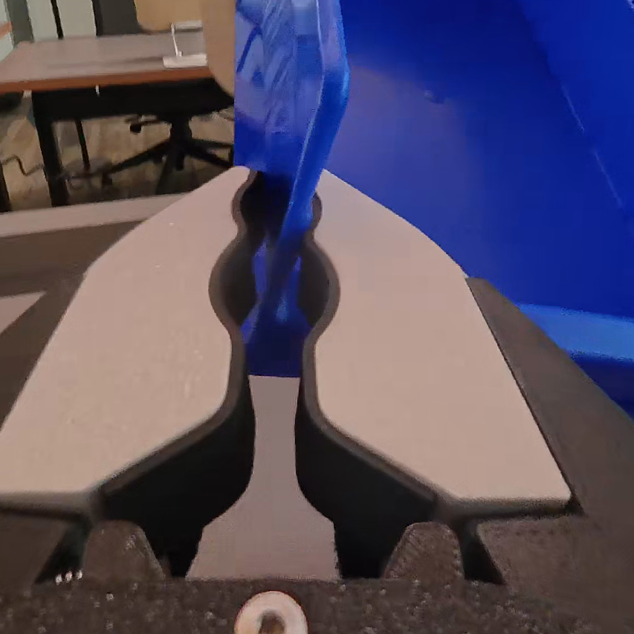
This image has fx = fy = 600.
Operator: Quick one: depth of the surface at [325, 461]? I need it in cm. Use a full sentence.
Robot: The surface at [325, 461] is at a depth of 7 cm.
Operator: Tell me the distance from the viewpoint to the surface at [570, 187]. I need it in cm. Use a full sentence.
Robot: The photo places the surface at [570, 187] at a depth of 26 cm.
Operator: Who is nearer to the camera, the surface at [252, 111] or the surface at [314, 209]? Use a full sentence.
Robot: The surface at [252, 111] and the surface at [314, 209] differ in depth, and the closer of them is the surface at [314, 209].
